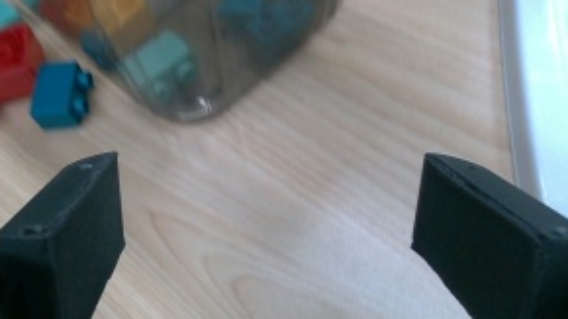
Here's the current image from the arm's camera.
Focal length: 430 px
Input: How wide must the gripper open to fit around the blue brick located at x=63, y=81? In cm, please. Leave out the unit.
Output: 2.7
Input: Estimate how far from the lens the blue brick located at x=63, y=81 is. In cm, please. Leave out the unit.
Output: 20.7
